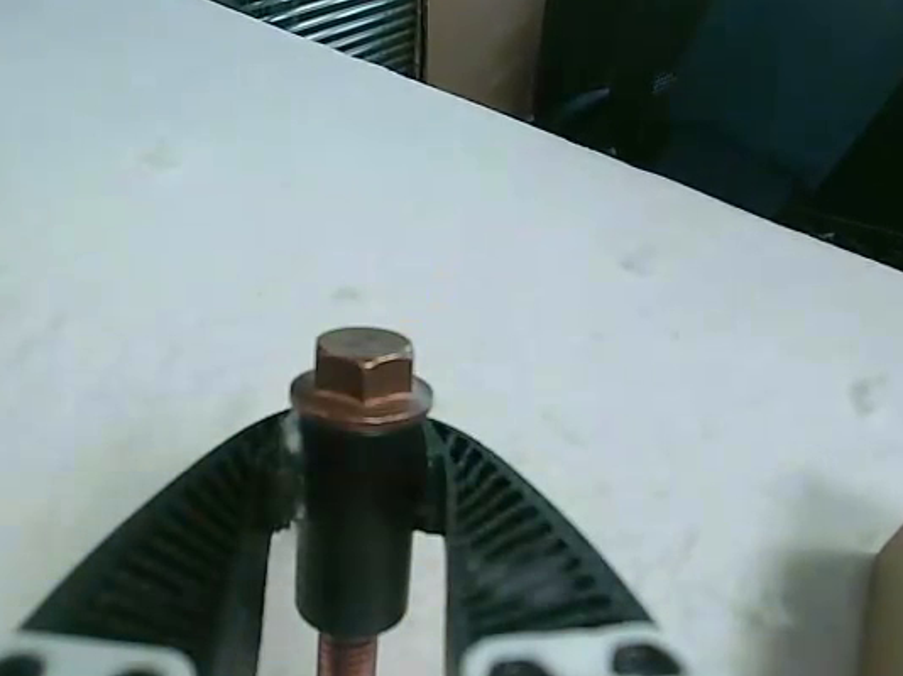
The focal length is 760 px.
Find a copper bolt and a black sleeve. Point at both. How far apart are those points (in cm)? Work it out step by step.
Copper bolt: pixel (364, 370), depth ≈ 11.5 cm
Black sleeve: pixel (361, 529), depth ≈ 12.0 cm
Offset in the image plane ≈ 2.5 cm
Depth offset = 12.0 - 11.5 = 0.5 cm
Total distance = sqrt(offset in the image plane^2 + depth offset^2) = sqrt(2.5^2 + 0.5^2) = 2.5 cm
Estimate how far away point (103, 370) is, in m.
0.270
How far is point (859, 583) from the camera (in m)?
0.240
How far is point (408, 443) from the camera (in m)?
0.119
